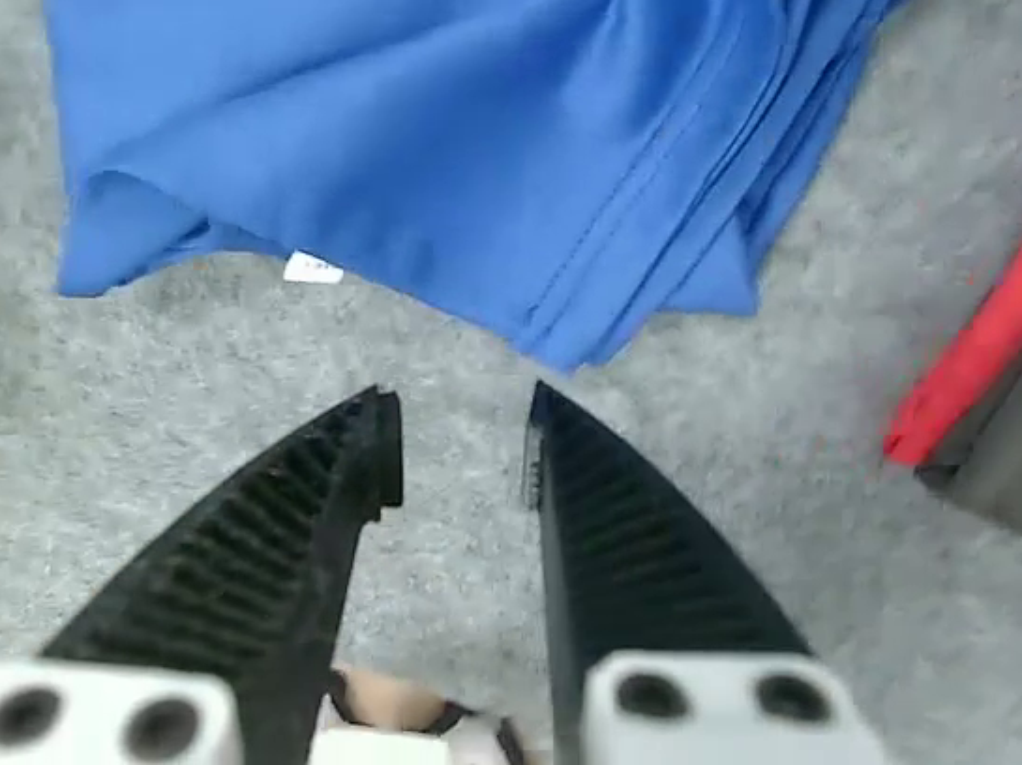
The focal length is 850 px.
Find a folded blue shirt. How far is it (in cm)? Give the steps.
Pixel: (428, 109)
Edge pixels: (59, 118), (842, 118)
Apparent size = 842 - 59 = 783 px
Real size: about 18.0 cm
Depth = focal length * real size / apparent size = 850 * 18.0 / 783 = 19.5 cm
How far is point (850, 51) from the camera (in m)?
0.19
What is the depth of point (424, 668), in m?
0.28
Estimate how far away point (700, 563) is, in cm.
9.6
